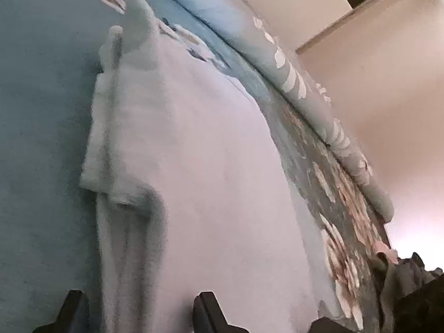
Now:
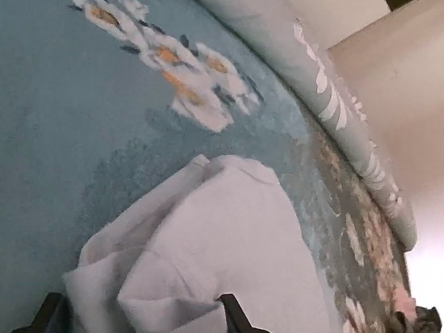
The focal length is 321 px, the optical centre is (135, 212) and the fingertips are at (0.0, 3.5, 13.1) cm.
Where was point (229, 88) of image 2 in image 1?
[201, 54]
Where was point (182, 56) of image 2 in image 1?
[164, 29]
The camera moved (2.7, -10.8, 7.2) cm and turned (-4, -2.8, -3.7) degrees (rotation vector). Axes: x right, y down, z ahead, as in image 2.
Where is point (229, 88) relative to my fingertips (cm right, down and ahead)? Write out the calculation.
Same point in image 1: (201, 54)
Lens distortion: too large to triangulate
Depth by eye: about 29.9 cm
Right of the camera: about 9.5 cm
Down from the camera: about -12.5 cm
From the fingertips = (right, down, depth) - fingertips = (9.5, -12.5, 29.9) - (0.0, 3.5, 13.1) = (9.5, -16.0, 16.8) cm
If I closed now, would that point be between the fingertips? no
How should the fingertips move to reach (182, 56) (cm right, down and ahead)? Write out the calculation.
Same point in image 1: (164, 29)
Lens distortion: too large to triangulate
Depth by eye: about 26.8 cm
Right of the camera: about 4.3 cm
Down from the camera: about -14.4 cm
From the fingertips = (right, down, depth) - fingertips = (4.3, -14.4, 26.8) - (0.0, 3.5, 13.1) = (4.3, -17.9, 13.7) cm
If I closed now, would that point be between the fingertips? no
